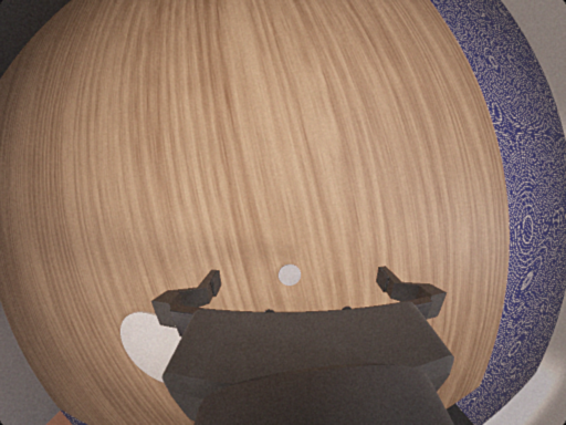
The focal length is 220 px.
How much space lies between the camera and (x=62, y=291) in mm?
177

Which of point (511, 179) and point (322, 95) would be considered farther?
point (511, 179)

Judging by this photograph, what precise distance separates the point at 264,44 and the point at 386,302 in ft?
0.92

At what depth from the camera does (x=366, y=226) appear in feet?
0.59

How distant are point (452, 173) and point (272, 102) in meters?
0.20

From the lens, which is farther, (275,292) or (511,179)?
(511,179)

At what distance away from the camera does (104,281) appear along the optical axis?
7.01 inches

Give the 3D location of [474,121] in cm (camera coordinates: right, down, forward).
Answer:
(23.8, -11.3, 18.0)

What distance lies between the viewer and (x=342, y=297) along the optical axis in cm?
18.4

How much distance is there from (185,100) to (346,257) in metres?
0.21

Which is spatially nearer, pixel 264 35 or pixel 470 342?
pixel 264 35

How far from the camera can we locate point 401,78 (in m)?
0.18

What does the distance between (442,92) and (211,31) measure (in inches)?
10.50

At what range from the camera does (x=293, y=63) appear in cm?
17.3

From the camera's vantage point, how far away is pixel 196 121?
0.17 meters

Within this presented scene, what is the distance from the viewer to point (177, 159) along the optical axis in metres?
0.17

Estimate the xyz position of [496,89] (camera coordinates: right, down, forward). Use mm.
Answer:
(1873, -1079, 1020)
